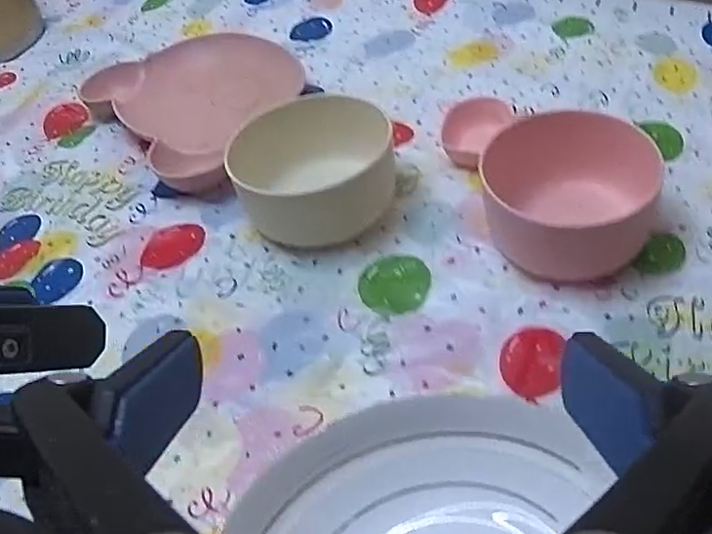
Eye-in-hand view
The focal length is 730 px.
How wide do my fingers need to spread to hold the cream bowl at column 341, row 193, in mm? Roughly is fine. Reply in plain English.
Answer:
112 millimeters wide.
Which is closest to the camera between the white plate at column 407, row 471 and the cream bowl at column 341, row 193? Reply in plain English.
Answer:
Should be the white plate.
